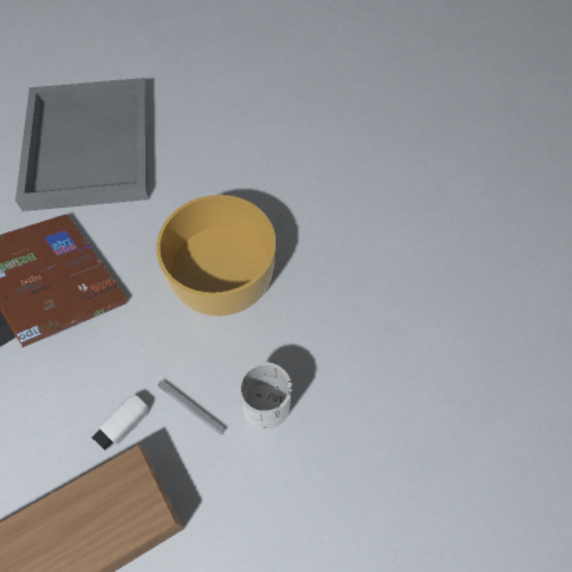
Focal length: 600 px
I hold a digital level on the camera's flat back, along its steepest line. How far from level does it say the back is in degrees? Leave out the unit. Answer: 28
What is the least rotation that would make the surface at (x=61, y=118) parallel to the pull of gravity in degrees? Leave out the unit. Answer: 90
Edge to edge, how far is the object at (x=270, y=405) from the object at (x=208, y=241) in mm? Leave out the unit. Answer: 67
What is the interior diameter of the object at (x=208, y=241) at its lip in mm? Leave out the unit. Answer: 99
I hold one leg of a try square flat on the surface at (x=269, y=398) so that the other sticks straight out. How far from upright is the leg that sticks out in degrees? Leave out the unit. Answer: 0
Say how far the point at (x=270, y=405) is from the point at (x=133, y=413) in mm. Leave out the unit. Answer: 112
